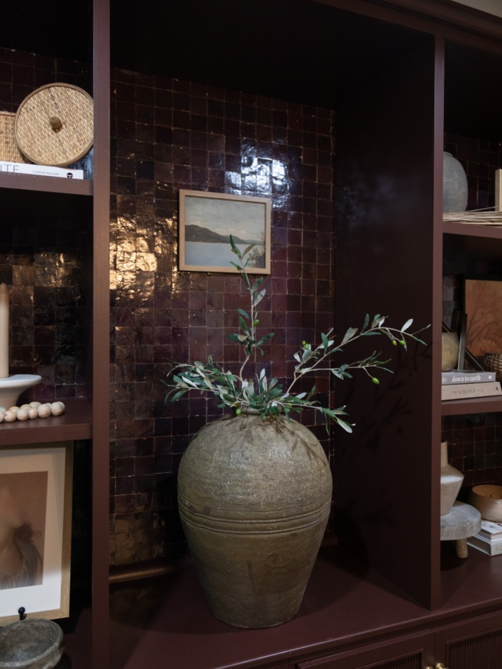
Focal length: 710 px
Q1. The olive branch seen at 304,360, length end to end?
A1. 0.72 m

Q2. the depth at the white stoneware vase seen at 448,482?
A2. 2.24 m

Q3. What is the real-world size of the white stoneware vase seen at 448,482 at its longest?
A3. 0.22 m

